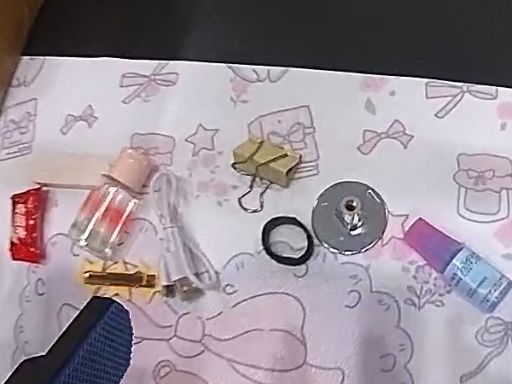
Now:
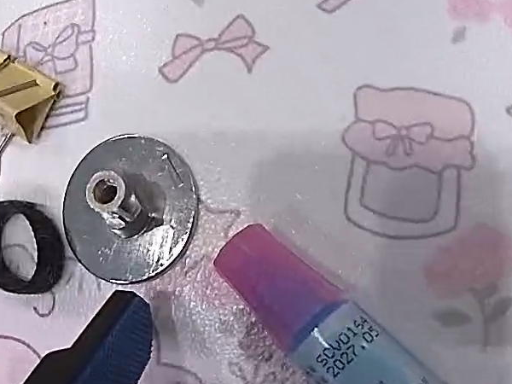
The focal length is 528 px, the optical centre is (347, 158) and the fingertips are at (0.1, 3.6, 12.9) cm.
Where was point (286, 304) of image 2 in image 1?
[439, 250]
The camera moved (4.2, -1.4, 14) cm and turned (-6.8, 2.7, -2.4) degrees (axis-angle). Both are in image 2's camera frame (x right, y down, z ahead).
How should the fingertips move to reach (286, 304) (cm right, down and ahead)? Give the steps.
Match in image 1: (439, 250)
Lens distortion: small
Corrected for the turn = (439, 250) rotated by (6.8, -2.7, 2.4) degrees = (410, 189)
Parallax in x = 410 - 286 = 124 px
Pixels from centre = 410 - 347 = 63 px
Depth = (focal length * move right - pixels from centre * move ahead) / parallax = (528 * 4.2 - 63 * 14) / 124 = (2217.6 - 882) / 124 = 1335.6 / 124 = 10.8 cm
Right of the camera = (x - centre x) * depth / focal length = (286 - 347) * 10.8 / 528 = -1.2 cm
Down from the camera = (y - centre y) * depth / focal length = (304 - 158) * 10.8 / 528 = 3.0 cm
Offset = (right, down, depth) - fingertips = (-1.2, 3.0, 10.8) - (0.1, 3.6, 12.9) = (-1.3, -0.6, -2.1) cm
Between the fingers? maybe
